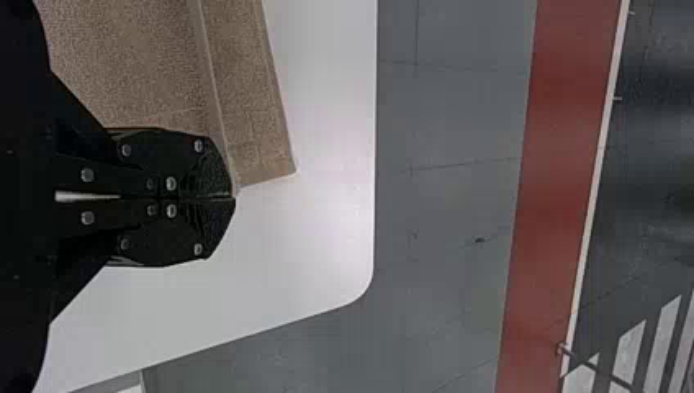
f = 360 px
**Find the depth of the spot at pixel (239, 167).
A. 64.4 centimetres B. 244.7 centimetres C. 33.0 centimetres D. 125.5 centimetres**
C.

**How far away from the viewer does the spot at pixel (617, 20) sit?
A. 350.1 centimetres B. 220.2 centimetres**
B.

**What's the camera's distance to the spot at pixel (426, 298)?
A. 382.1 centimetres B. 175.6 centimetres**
B.

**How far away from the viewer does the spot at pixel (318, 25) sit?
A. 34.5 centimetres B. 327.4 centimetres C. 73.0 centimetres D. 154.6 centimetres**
A.

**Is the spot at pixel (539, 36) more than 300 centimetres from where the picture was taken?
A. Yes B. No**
B.

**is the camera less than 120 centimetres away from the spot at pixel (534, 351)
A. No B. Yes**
A.

